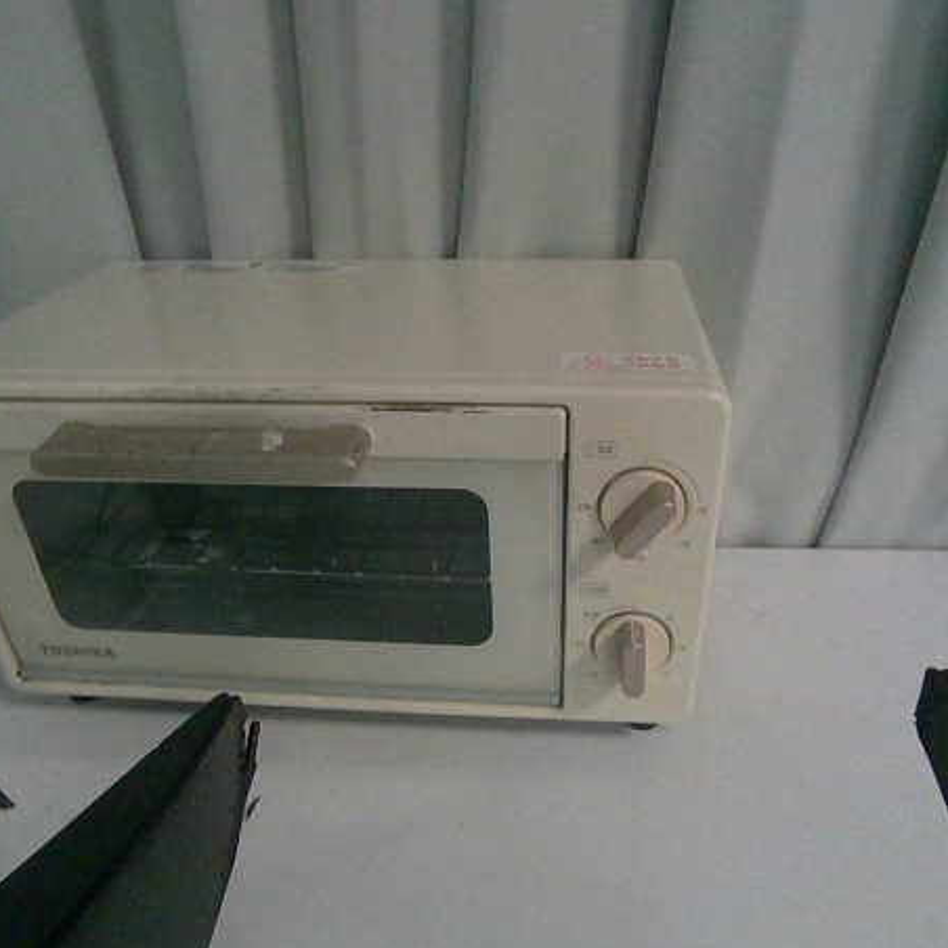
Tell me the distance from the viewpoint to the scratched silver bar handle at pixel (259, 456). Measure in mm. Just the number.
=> 326
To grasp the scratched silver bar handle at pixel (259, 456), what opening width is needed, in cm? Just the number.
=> 2.2
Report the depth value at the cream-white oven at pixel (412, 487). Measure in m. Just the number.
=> 0.359
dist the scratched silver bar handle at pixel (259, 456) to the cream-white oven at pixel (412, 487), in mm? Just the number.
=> 67
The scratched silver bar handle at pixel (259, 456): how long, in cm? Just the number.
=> 13.7
